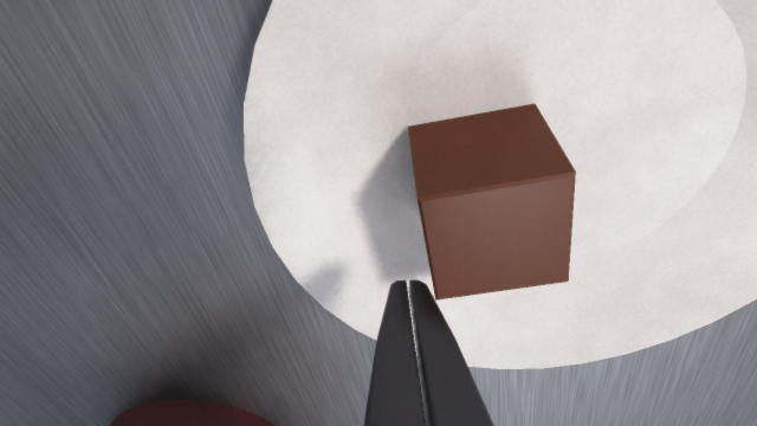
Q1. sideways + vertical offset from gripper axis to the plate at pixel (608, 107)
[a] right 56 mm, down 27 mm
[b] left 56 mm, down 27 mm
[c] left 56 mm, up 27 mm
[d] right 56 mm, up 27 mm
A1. [d]

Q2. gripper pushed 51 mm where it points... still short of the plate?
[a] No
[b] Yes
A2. [a]

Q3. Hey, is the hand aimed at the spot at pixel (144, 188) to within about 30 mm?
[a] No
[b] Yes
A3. [a]

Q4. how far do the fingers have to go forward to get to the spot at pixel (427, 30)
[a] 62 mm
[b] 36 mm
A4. [b]

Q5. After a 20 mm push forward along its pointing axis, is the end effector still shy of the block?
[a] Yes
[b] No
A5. [b]

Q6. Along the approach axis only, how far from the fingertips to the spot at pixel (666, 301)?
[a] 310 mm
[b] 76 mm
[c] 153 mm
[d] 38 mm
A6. [d]

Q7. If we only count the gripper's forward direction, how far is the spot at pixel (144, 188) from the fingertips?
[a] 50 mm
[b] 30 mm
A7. [a]

